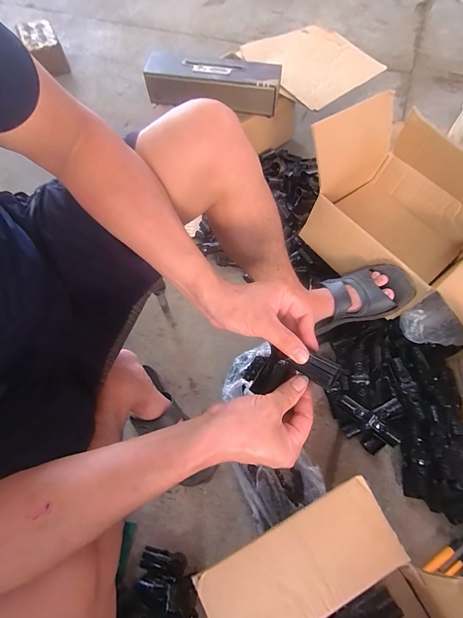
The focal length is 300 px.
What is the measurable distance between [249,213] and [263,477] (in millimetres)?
495

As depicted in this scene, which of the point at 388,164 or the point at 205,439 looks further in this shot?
the point at 388,164

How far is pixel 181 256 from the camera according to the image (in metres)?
0.359

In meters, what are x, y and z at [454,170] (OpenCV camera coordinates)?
(0.498, -0.309, 0.673)

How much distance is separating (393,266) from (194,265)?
0.466 meters

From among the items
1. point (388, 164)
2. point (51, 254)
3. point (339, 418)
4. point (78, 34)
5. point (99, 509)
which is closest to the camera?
point (99, 509)

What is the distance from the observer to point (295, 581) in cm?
45.5

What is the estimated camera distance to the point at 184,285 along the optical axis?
36.7 centimetres

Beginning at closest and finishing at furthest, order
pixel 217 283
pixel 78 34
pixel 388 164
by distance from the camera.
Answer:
1. pixel 217 283
2. pixel 388 164
3. pixel 78 34

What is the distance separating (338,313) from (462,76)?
3.934 feet

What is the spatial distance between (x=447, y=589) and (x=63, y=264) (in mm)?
682

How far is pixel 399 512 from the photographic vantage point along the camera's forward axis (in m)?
0.603

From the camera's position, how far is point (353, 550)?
0.464 m

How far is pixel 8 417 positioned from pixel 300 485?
1.729ft

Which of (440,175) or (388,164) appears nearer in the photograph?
(440,175)

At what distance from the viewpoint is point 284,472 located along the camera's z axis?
0.626 meters

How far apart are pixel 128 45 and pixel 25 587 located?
186.9 cm

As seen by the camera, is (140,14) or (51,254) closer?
(51,254)

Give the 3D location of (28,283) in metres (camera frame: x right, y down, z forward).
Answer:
(-0.257, -0.032, 0.382)

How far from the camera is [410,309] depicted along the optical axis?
66.2cm

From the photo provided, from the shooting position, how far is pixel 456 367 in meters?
0.655

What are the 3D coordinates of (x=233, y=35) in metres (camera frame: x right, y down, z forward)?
(0.009, -1.198, 1.320)

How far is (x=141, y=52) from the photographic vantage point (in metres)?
1.383
